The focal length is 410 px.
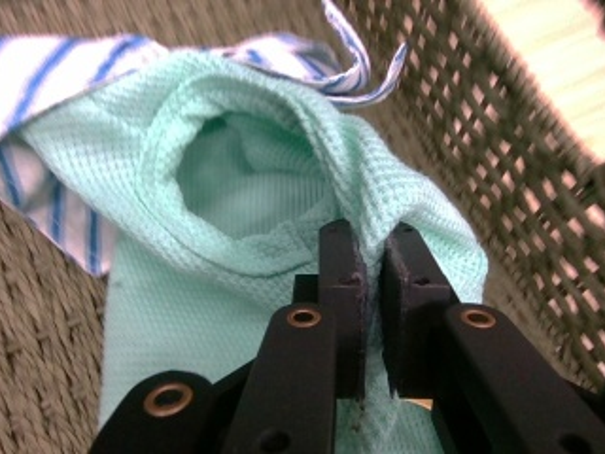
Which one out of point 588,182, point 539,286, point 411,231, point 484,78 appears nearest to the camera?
point 411,231

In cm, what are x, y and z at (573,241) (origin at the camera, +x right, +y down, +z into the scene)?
(9.5, 0.5, 13.7)

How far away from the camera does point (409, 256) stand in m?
0.087

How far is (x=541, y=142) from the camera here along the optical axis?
131mm

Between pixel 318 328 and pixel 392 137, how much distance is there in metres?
0.146

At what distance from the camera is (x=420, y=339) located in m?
0.077

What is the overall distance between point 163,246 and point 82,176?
3.1 centimetres

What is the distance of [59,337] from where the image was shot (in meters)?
0.160

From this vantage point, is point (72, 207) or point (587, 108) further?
point (587, 108)

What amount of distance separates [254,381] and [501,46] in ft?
0.436

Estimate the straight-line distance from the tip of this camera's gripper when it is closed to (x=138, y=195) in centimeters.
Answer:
7.0

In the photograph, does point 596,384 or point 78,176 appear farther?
point 596,384

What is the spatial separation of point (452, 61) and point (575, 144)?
57 mm

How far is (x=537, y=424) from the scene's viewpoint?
47 millimetres

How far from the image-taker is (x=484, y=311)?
0.071m

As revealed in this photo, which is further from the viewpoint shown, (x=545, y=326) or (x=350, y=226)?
(x=545, y=326)

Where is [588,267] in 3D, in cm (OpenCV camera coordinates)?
(10.0, 1.4, 13.6)

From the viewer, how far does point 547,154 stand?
0.131 m

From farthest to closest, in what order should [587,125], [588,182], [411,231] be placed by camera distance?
[587,125]
[588,182]
[411,231]

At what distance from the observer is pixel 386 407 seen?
0.091 meters

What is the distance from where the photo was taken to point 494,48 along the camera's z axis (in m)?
0.133

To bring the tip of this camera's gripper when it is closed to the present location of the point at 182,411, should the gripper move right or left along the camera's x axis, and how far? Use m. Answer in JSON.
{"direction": "left", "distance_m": 0.033}

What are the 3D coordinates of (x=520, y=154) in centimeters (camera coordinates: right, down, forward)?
(7.9, -2.6, 14.2)

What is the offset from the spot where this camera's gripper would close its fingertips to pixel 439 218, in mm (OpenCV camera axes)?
(23, -10, 5)

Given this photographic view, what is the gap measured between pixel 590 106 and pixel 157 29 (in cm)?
23.1

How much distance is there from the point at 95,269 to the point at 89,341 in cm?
2.7

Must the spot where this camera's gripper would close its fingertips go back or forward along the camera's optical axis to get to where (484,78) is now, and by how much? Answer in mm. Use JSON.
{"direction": "forward", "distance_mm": 30}
